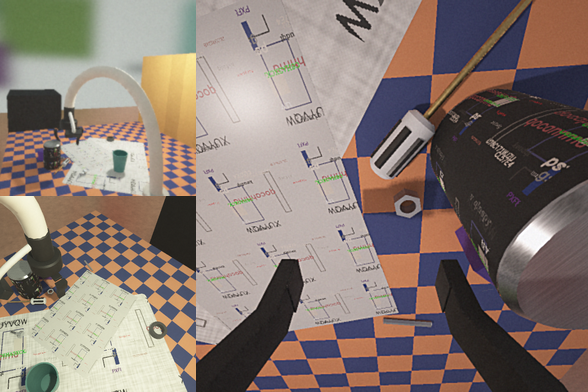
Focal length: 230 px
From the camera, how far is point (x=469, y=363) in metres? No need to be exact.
approximately 0.35 metres
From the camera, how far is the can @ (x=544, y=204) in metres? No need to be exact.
approximately 0.07 metres
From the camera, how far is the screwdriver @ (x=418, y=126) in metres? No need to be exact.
approximately 0.14 metres
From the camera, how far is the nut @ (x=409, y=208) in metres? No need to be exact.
approximately 0.19 metres
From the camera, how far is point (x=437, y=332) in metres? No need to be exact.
approximately 0.30 metres
